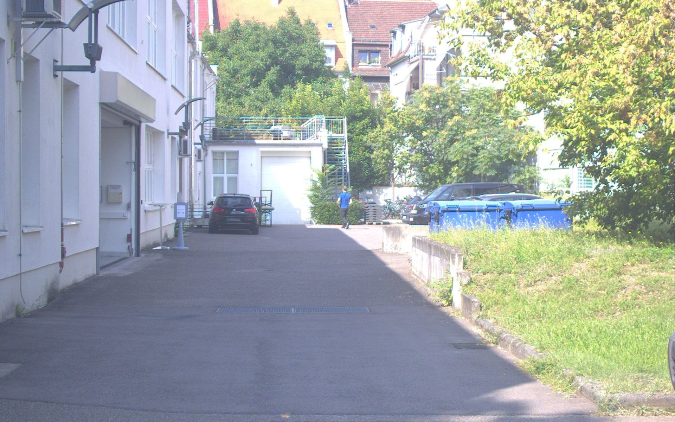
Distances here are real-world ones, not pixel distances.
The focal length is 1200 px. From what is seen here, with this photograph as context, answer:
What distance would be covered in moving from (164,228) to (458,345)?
19.5m

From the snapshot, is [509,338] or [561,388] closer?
[561,388]

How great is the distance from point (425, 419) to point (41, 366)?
156 inches

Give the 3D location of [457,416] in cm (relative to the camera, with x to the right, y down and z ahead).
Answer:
(87, 149, 859)

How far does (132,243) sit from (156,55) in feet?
15.1

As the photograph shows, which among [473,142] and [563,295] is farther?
[473,142]

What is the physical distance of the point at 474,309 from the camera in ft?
50.9

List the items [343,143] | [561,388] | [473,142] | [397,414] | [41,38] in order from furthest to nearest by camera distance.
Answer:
1. [343,143]
2. [473,142]
3. [41,38]
4. [561,388]
5. [397,414]

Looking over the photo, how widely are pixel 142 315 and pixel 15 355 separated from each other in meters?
4.45

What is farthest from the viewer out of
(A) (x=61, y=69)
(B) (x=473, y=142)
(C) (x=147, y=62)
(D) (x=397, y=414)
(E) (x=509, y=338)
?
(B) (x=473, y=142)

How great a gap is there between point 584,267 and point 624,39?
10.6ft

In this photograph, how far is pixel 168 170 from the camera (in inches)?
1358

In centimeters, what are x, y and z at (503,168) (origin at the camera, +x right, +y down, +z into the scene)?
(867, -193, 6203)

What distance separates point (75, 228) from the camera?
62.1ft

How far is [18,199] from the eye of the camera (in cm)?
1452

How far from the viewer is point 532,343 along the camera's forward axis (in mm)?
12087

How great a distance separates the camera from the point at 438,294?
18792mm

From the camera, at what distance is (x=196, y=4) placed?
41119 mm

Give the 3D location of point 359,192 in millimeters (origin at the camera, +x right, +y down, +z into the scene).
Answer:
(1178, -701, 58519)

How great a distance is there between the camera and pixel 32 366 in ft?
35.0

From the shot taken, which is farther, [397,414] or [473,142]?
[473,142]

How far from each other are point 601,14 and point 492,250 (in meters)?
4.00

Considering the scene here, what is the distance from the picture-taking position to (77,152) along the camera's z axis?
20.2 meters
